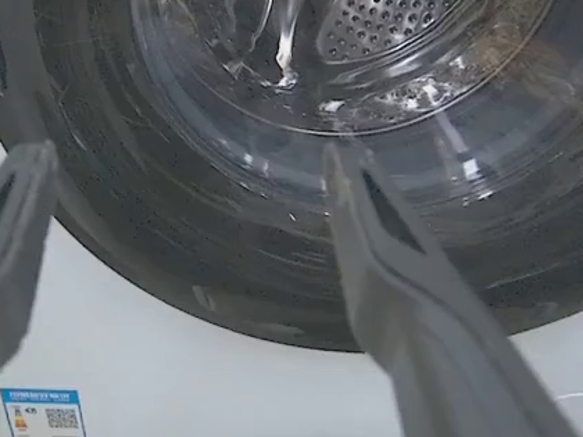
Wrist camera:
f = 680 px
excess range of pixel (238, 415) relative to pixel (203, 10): 17.9 cm
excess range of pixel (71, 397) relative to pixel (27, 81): 20.5 cm
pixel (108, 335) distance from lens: 54.1 cm
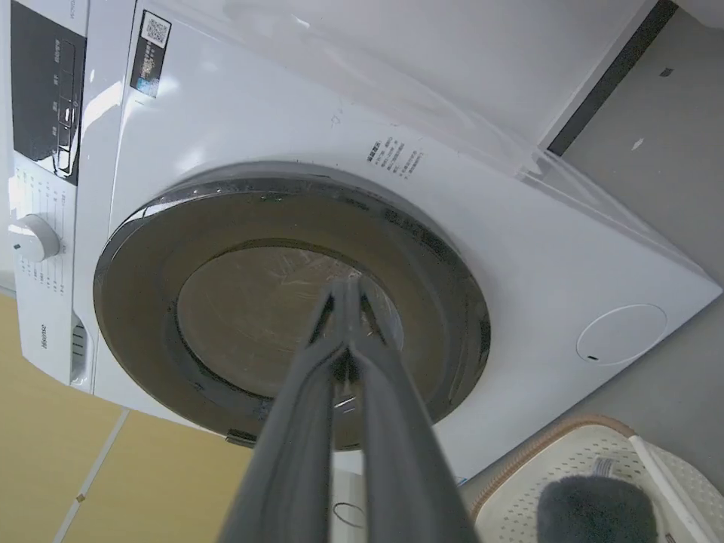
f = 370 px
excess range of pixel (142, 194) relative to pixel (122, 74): 6.9 cm
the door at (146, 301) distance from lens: 43.6 cm
